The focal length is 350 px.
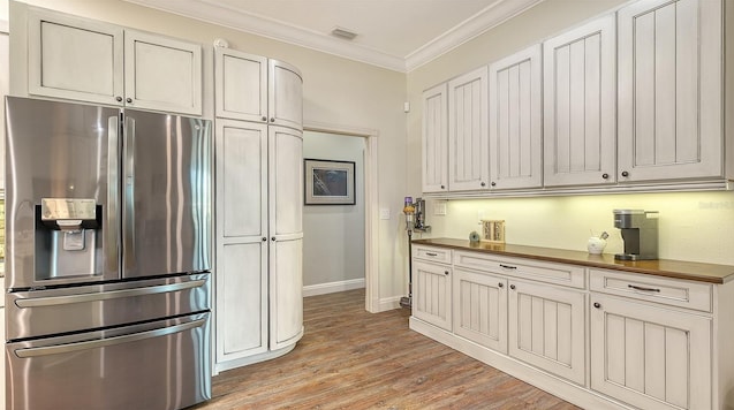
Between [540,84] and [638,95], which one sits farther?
[540,84]

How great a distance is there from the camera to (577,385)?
223cm

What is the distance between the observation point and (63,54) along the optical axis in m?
2.19

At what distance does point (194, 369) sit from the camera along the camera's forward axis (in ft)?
7.22

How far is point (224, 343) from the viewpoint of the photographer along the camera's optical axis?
2701 millimetres

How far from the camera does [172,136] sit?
7.18 feet

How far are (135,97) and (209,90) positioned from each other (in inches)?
19.4

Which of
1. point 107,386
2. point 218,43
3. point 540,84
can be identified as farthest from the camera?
point 218,43

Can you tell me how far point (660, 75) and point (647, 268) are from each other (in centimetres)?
111

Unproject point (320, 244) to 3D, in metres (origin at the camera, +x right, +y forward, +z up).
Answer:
(-0.70, 5.22, -0.60)

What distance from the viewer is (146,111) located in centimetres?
234

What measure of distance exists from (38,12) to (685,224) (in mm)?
4185

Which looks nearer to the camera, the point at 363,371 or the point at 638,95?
the point at 638,95

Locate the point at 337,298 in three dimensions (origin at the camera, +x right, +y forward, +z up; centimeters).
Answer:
(-42, 489, -133)

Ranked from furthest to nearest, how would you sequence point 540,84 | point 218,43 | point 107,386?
point 218,43 → point 540,84 → point 107,386

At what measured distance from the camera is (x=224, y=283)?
270 cm

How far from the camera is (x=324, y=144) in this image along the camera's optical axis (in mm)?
5321

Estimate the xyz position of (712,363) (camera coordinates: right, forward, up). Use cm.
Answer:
(170, 170, -78)

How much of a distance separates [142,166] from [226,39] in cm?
184

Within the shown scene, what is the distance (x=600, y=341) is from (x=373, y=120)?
3154mm

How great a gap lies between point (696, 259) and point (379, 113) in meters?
3.24

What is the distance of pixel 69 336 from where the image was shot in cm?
188

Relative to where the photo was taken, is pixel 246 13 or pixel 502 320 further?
pixel 246 13
